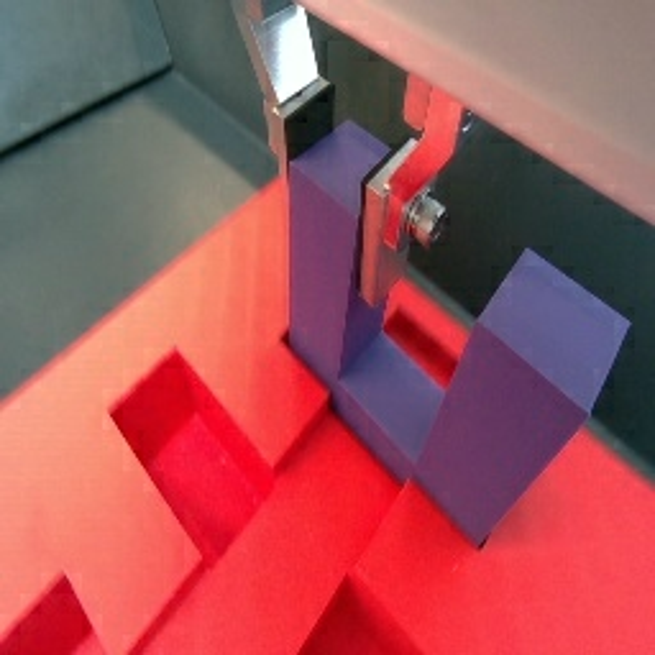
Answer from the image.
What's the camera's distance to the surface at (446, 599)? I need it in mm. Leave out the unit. 135
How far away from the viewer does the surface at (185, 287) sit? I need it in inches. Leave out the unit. 7.6
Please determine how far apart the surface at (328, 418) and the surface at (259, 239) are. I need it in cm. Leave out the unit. 8.2
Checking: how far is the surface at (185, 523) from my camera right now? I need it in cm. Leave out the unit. 18.3
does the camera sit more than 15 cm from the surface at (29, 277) yes
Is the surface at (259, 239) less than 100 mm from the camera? no
